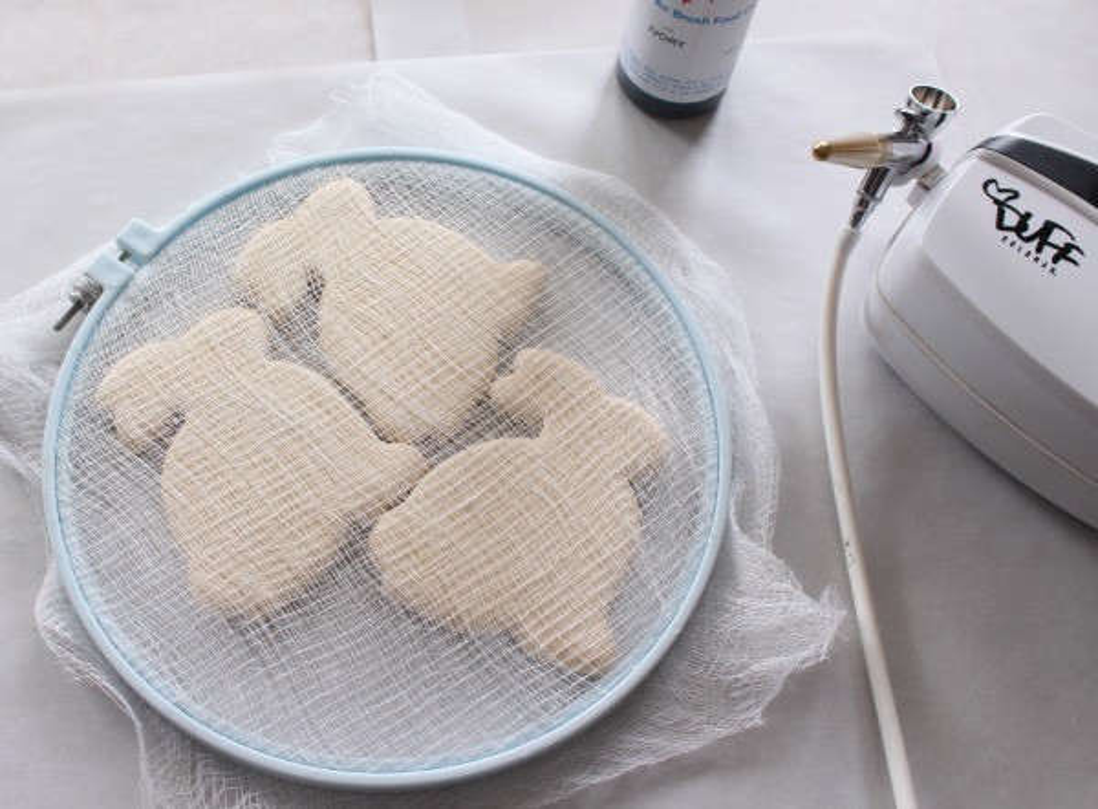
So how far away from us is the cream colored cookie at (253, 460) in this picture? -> The depth is 45.8 cm.
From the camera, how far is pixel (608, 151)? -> Its depth is about 55.6 cm.
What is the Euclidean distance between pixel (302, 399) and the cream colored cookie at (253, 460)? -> Roughly 2.4 cm.
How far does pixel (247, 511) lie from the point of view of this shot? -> Roughly 45.2 cm.
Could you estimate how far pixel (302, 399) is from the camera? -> The camera is 46.6 cm from pixel (302, 399).
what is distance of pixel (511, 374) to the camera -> Depth: 47.8 cm.
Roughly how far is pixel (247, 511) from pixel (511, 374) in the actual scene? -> ~9.2 cm
